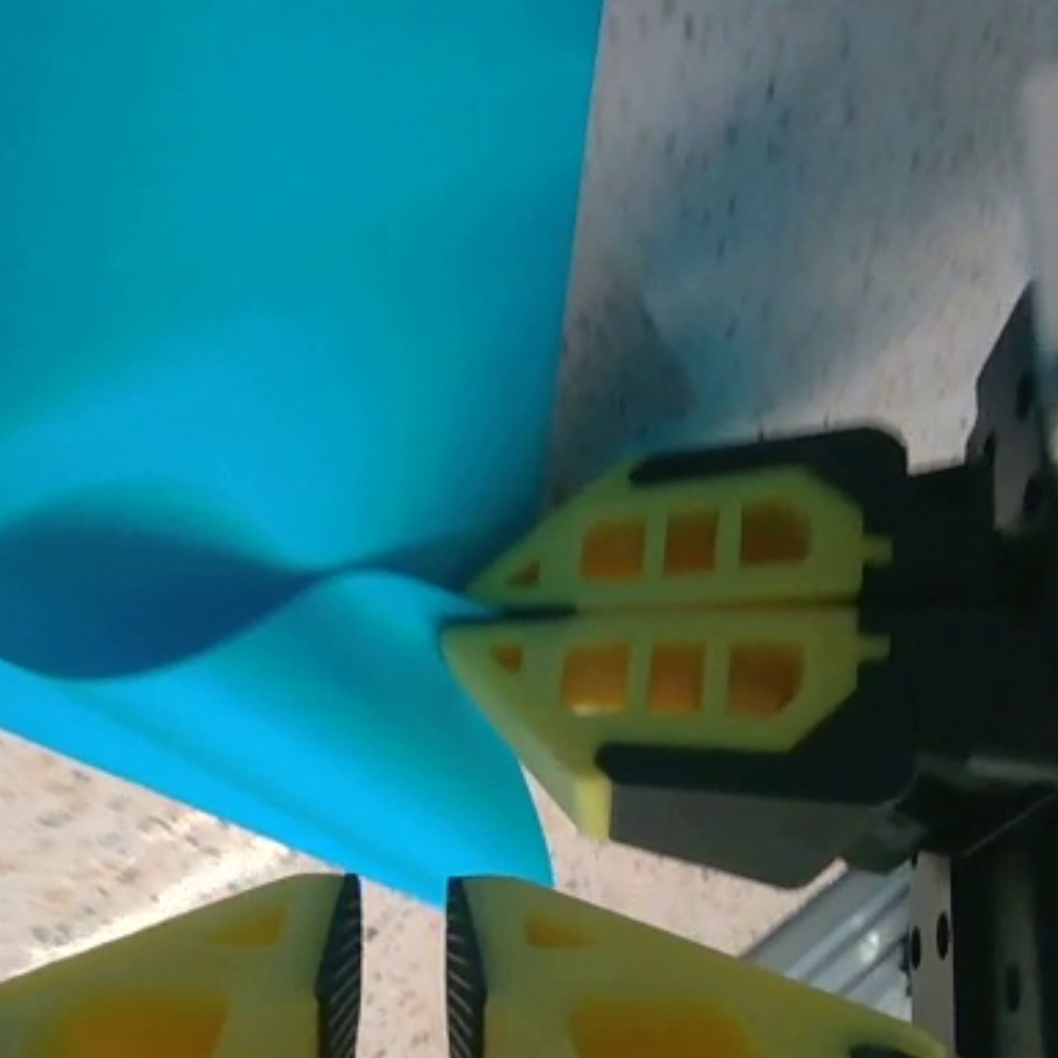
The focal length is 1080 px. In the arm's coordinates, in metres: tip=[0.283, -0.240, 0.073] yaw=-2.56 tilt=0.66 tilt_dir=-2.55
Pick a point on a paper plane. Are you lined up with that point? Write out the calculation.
Paper plane: at (196, 287)
Where the gripper would land, going straight down: (112, 634)
Offset right in the image ~ 0.017 m
Offset up in the image ~ 0.041 m
Image right, in the arm's axes = (cos(yaw), sin(yaw)) = (cos(-2.56), sin(-2.56)) = (-0.836, -0.549)
Image up, in the arm's axes = (-sin(yaw), cos(yaw)) = (0.549, -0.836)
Move = offset right * image right + offset up * image up = 0.017 * (-0.836, -0.549) + 0.041 * (0.549, -0.836) = (0.008, -0.044) m
Goal = tip + move = (0.283, -0.240) + (0.008, -0.044) = (0.291, -0.284) m
Distance to move = sqrt(0.008**2 + (-0.044)**2) = 0.045 m
Lined up (within 0.02 m)? 0.045 >= 0.02, so no
